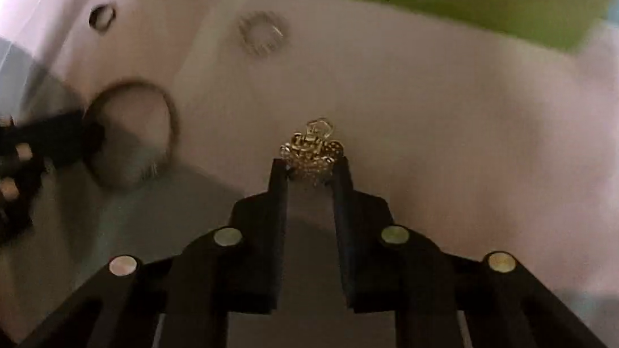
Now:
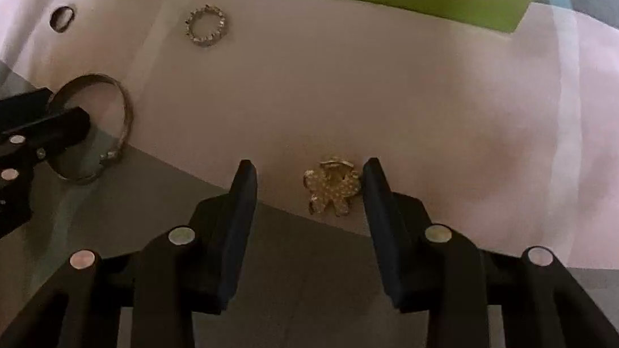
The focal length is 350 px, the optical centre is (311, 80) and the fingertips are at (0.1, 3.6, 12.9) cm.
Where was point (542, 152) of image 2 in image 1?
[594, 181]
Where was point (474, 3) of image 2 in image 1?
[535, 20]
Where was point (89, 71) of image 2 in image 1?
[132, 75]
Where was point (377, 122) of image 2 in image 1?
[435, 145]
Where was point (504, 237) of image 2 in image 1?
[551, 266]
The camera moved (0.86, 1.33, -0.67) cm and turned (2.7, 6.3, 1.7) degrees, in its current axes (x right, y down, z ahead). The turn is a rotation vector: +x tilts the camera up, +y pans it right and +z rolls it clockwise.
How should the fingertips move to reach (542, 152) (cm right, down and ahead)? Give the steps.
Match in image 1: (594, 181)
Lens distortion: too large to triangulate
Depth by eye ≈ 12.2 cm
Right of the camera ≈ 9.8 cm
Down from the camera ≈ 3.1 cm
Offset = (right, down, depth) − fingertips = (9.8, 3.1, 12.2) − (0.1, 3.6, 12.9) = (9.7, -0.5, -0.7) cm
Between the fingers? no
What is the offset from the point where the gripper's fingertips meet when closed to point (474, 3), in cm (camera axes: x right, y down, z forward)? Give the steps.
Match in image 1: (535, 20)
Lens distortion: large, but it mostly cancels out here
With the camera's turn undone = (535, 20) rotated by (-2.7, -6.3, -1.7) degrees = (481, 34)
Shift in y = 34 − 3 = 31 px
Pixels from centre = 34 − 80 = -46 px
Depth = (focal length × move down − pixels from centre × move ahead) ÷ shift = (350 × 1.33 − (-46) × (-0.67)) ÷ 31 = (465.5 − 30.82) ÷ 31 = 434.68 ÷ 31 = 14.0 cm
Right of the camera ≈ 7.2 cm
Down from the camera ≈ -3.4 cm
Offset = (right, down, depth) − fingertips = (7.2, -3.4, 14.0) − (0.1, 3.6, 12.9) = (7.1, -7.0, 1.1) cm
Between the fingers? no
